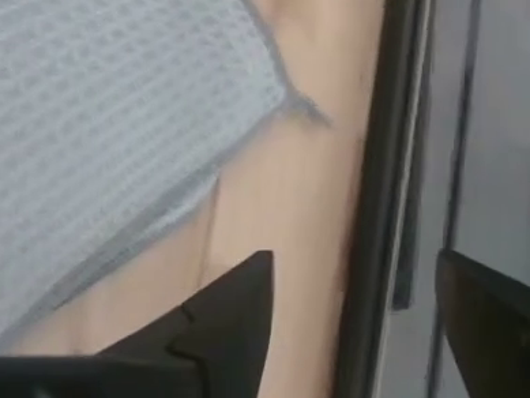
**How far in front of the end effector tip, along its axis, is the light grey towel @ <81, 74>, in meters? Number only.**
0.084

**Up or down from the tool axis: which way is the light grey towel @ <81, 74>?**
up

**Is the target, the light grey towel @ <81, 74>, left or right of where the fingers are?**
left

